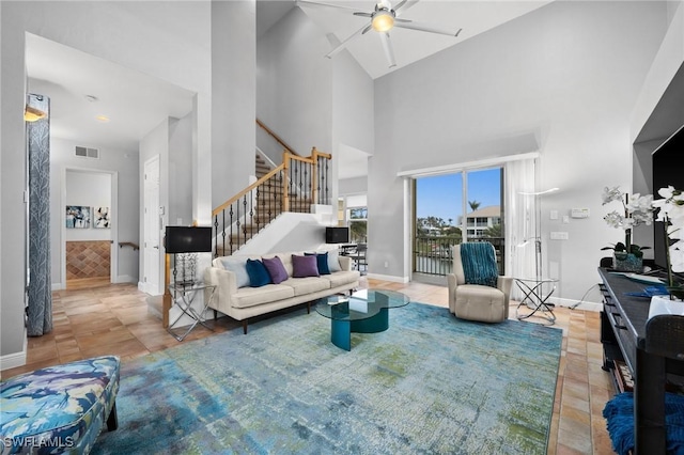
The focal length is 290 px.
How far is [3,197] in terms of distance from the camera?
8.18 feet

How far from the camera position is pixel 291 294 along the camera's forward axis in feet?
12.2

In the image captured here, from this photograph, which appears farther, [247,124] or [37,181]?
[247,124]

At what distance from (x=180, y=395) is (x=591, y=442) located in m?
2.67

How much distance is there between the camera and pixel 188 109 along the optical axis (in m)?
4.26

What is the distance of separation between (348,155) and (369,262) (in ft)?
8.64

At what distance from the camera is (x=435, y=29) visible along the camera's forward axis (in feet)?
11.3

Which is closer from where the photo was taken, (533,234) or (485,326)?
(485,326)

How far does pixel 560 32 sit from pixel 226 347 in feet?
21.3

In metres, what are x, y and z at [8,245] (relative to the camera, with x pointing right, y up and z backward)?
(-2.95, -0.16, -2.53)

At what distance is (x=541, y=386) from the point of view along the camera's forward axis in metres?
2.21

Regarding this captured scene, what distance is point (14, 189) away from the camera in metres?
2.54

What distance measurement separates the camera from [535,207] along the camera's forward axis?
4664 millimetres

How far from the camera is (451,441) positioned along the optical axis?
1641mm

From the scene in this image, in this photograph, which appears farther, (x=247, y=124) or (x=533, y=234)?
(x=247, y=124)

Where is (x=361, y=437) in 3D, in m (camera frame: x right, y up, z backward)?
(0.12, -1.22, -1.67)

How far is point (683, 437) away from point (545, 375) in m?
1.56

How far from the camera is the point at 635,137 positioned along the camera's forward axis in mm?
3125

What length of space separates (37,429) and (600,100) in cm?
639

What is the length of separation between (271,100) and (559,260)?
684 cm

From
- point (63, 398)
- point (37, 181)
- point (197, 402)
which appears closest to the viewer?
point (63, 398)

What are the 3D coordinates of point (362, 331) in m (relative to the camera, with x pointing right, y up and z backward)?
(0.24, -1.20, -3.28)

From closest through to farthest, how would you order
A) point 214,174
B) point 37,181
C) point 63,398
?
point 63,398 < point 37,181 < point 214,174
